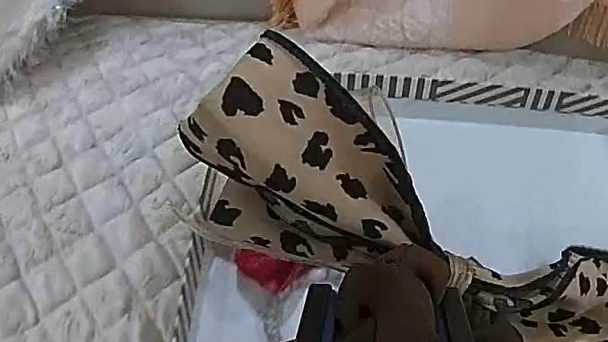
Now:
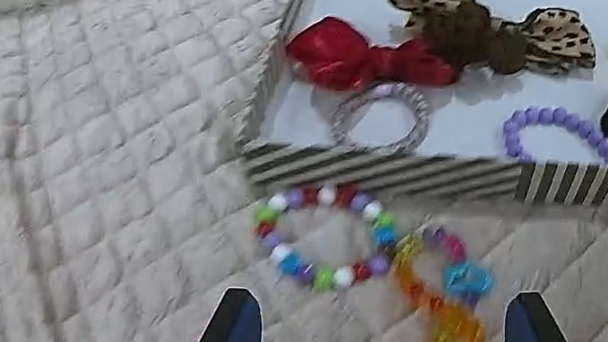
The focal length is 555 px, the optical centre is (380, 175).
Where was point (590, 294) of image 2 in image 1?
out of view
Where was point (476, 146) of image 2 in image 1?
out of view
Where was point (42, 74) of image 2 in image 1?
out of view
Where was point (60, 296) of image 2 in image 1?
out of view
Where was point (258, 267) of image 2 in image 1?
out of view
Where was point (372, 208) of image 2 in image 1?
out of view
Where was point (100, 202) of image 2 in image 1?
out of view
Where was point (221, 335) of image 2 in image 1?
on the gripper
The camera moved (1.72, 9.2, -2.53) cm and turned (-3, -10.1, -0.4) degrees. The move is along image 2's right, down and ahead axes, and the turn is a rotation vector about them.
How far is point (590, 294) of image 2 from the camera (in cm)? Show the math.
Same point in image 1: out of view, so can't triangulate
Depth ≈ 25.4 cm
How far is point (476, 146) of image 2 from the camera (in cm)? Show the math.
Same point in image 1: out of view, so can't triangulate
Depth ≈ 31.8 cm
